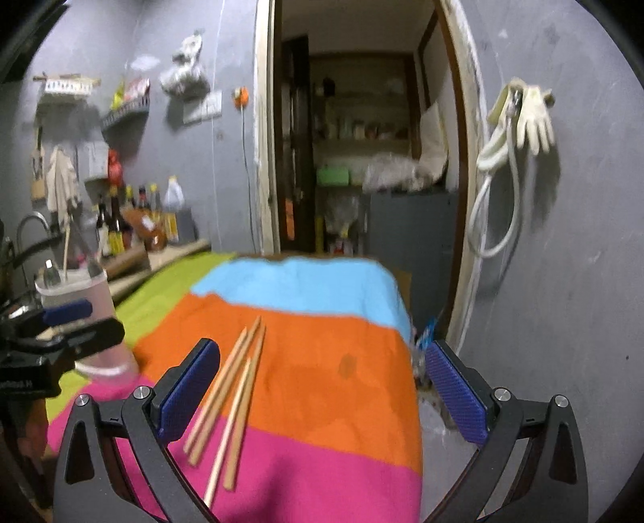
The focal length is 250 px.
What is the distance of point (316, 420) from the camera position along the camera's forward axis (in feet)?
0.622

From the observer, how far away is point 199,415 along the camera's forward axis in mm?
183

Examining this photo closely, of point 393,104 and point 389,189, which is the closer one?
point 389,189

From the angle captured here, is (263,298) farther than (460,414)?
Yes

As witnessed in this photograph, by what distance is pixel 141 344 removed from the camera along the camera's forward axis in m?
0.279

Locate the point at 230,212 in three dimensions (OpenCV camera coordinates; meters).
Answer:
(-0.313, -0.198, 0.813)

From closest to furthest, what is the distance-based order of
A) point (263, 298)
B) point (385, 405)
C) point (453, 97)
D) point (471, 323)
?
1. point (385, 405)
2. point (263, 298)
3. point (471, 323)
4. point (453, 97)

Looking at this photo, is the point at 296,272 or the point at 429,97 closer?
the point at 296,272

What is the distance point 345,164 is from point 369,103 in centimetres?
58.7

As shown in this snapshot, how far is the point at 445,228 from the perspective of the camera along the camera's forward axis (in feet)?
3.551

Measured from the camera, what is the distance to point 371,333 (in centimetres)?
30.0

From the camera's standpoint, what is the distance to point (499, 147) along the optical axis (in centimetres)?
49.6

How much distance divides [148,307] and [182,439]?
0.291 metres

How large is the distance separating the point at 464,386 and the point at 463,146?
901 millimetres

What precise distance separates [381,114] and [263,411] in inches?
83.88

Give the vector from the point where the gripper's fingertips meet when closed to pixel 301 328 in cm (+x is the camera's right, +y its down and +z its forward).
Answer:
(-2.5, 4.3, 19.1)

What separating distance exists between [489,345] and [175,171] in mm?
1362

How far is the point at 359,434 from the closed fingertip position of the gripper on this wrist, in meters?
0.116

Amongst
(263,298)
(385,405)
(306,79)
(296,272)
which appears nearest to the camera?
(385,405)

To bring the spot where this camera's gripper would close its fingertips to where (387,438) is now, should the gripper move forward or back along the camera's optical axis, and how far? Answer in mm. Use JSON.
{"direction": "forward", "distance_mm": 37}

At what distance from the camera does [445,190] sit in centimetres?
107.8

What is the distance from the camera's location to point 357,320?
0.323m

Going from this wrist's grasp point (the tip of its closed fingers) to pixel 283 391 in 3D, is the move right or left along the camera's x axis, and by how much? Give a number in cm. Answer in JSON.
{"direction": "left", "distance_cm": 3.7}

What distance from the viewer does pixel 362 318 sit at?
0.325m

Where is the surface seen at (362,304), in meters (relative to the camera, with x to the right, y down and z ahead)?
(0.062, 0.053, 0.358)

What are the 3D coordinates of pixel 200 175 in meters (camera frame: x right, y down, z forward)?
(-0.430, -0.338, 0.776)

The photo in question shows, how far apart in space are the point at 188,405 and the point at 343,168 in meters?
2.081
